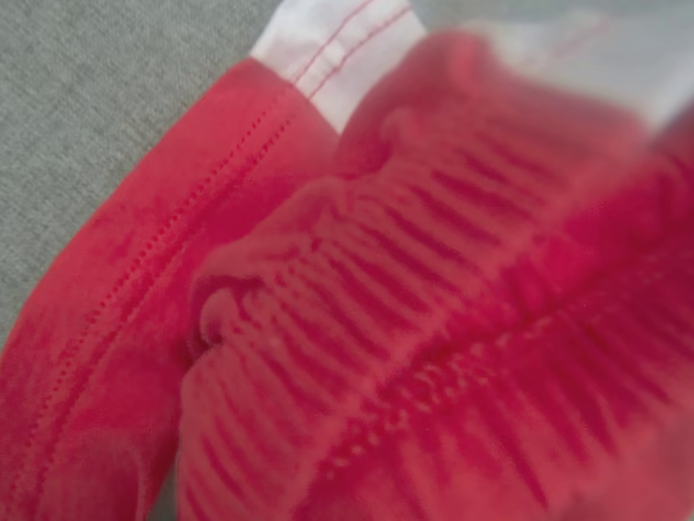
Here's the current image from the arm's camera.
Prompt: Camera-to-point (26,70) range?
Response: 9.1cm

Prompt: Camera-to-point (79,130) range?
Response: 9.3cm

Prompt: Camera-to-point (150,48) range?
Response: 10.0cm

Prompt: Camera-to-point (26,30) range?
Response: 9.2cm

Prompt: Camera-to-point (55,154) range?
Response: 9.1cm

Prompt: Camera-to-point (25,145) range?
Response: 8.9cm

Prompt: What's the distance from my viewpoint to point (50,137)?
Response: 9.1cm

